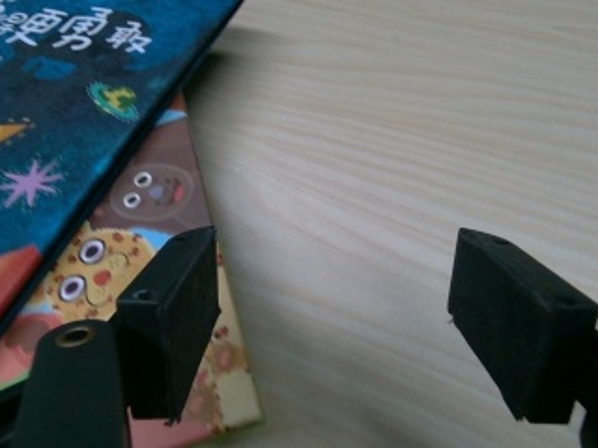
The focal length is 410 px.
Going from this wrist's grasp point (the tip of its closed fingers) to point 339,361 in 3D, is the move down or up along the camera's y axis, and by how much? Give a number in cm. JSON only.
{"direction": "down", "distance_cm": 4.1}

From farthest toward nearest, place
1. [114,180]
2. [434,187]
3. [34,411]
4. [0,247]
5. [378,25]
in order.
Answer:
[378,25]
[434,187]
[114,180]
[0,247]
[34,411]

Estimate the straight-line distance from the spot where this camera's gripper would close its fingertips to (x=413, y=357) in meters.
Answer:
0.056

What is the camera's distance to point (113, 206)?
0.467ft

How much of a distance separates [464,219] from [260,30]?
16.6cm

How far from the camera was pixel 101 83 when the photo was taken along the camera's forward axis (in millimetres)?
167

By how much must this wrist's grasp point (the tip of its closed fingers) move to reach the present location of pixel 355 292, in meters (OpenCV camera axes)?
(0.014, 0.019, 0.040)

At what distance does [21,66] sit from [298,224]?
0.461ft

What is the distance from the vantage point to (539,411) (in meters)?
0.071

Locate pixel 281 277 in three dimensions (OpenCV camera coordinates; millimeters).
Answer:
(-7, 21, 158)

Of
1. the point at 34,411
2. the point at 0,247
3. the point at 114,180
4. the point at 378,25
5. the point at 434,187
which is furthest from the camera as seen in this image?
the point at 378,25

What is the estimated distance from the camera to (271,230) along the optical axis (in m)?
0.169

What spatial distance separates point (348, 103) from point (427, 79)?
45 millimetres

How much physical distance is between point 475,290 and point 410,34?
0.627 feet

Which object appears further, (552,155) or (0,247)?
(552,155)

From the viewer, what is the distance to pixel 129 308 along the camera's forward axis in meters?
0.064

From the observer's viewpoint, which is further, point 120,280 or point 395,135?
point 395,135

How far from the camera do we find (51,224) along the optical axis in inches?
5.09

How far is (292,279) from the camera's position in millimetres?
157

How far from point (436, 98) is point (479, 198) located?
0.063 meters

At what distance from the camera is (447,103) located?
7.93 inches

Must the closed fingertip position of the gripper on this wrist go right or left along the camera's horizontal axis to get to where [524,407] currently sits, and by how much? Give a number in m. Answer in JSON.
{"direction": "right", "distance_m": 0.032}

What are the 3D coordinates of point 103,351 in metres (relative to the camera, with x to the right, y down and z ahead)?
(-0.029, 0.019, 0.059)

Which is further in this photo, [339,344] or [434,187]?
[434,187]

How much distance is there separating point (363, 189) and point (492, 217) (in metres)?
0.053

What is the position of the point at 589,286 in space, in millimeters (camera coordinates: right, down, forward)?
(105, 23, 147)

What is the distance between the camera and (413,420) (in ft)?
0.419
